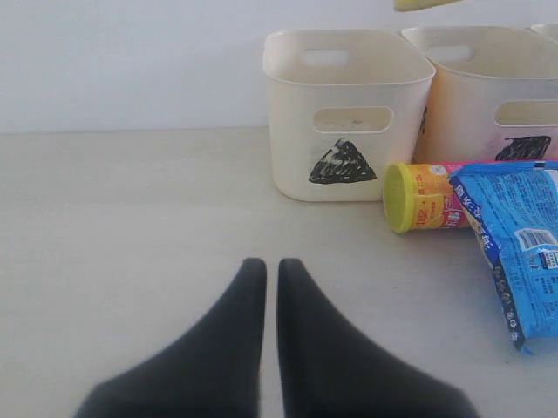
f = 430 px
Prompt: I need to know which of the beige table @ (131, 218) and the point at (202, 99) is farther from the camera.
Response: the point at (202, 99)

Prompt: Estimate the distance that separates the point at (239, 404) and the beige table @ (131, 218). Report lengths in centimetres.
Response: about 44.7 centimeters

Prompt: Is the point at (23, 42) nearer the camera than the point at (46, 267) is? Return a boolean.
Response: false

Prompt: Which of the point at (239, 404) and the point at (425, 29) is the camera farther from?
Response: the point at (425, 29)

